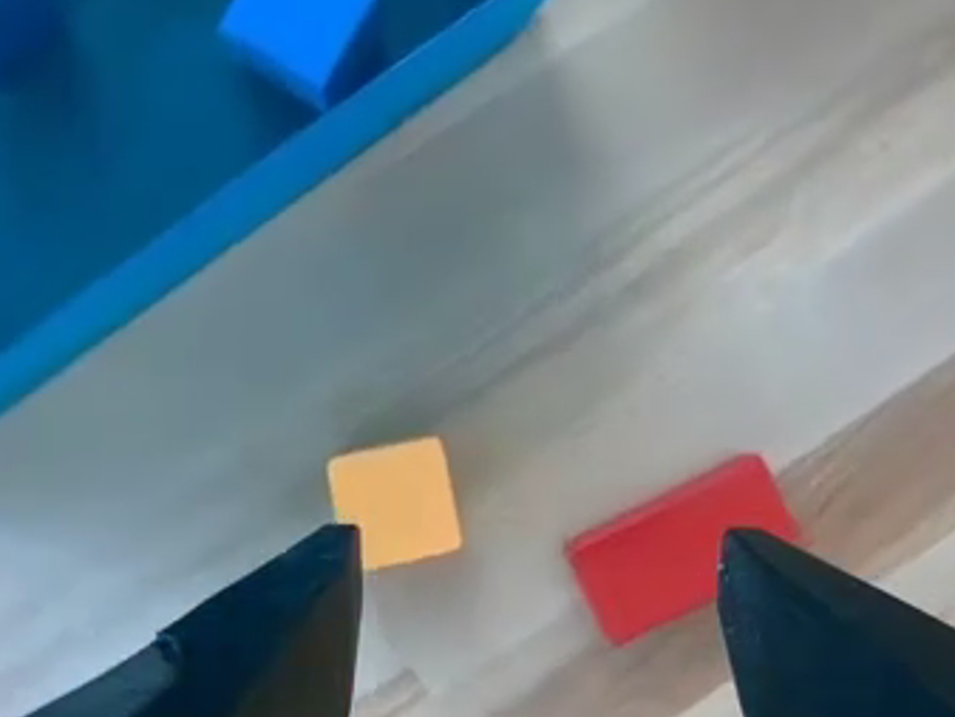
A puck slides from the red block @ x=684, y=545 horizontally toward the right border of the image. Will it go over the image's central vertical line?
no
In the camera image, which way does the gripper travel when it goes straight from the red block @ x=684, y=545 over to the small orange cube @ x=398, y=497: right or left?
left
